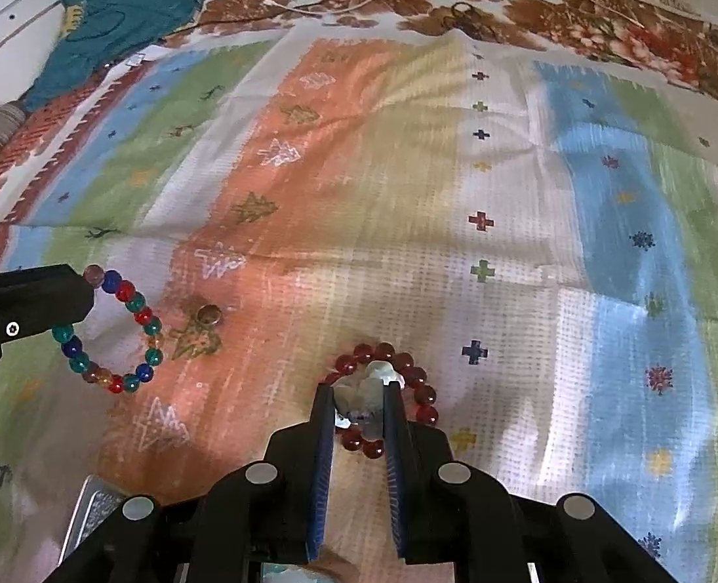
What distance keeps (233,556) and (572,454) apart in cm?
21.9

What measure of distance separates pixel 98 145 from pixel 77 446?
398mm

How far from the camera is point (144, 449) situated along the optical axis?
0.731 ft

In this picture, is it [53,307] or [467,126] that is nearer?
[53,307]

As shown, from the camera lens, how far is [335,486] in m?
0.212

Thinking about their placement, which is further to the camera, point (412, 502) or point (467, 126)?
point (467, 126)

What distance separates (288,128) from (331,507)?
0.345m

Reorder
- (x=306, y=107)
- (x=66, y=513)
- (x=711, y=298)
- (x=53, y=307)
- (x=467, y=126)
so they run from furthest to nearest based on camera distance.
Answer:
(x=306, y=107) > (x=467, y=126) > (x=711, y=298) > (x=66, y=513) > (x=53, y=307)

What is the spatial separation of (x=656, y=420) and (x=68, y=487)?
401 mm

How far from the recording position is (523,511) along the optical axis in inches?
2.67

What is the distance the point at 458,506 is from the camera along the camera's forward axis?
7.0 centimetres

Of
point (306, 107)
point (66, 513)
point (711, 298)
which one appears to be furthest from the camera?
point (306, 107)

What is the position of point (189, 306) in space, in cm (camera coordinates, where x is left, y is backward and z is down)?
(12.6, -28.2, 1.1)

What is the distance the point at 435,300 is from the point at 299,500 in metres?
0.208

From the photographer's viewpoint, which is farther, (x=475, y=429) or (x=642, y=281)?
(x=642, y=281)

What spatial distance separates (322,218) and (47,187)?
0.399 meters

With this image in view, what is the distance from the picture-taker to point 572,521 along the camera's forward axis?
0.192 ft

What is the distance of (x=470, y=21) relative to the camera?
521mm

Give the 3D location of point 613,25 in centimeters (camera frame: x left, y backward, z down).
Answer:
(-44.8, -49.2, -47.7)

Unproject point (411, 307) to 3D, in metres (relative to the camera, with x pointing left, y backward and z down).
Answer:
(-0.035, -0.267, 0.011)

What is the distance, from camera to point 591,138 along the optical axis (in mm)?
352

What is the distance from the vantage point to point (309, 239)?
30.0 centimetres

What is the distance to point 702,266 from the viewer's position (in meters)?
0.261
